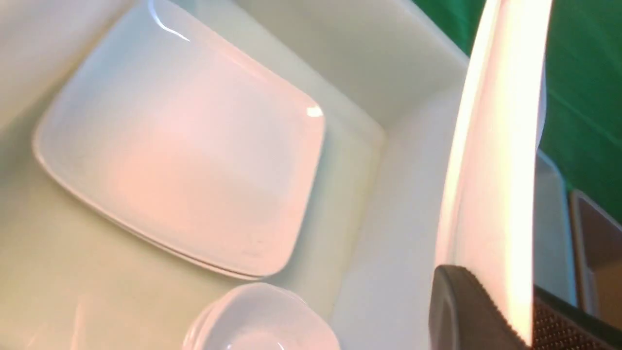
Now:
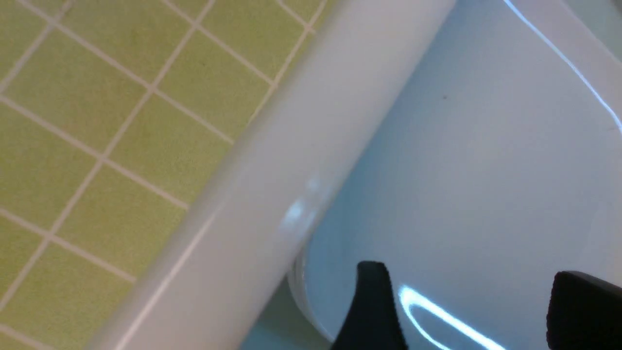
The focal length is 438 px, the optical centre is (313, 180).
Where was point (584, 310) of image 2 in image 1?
on the gripper
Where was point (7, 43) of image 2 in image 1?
out of view
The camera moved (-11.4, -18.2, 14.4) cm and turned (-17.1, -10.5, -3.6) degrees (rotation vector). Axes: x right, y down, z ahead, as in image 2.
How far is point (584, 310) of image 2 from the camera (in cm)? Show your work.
Same point in image 1: it moves with the camera, so can't triangulate
Estimated depth ≈ 9.8 cm
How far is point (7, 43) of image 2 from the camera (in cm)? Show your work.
Same point in image 1: out of view, so can't triangulate
Estimated depth ≈ 18.5 cm
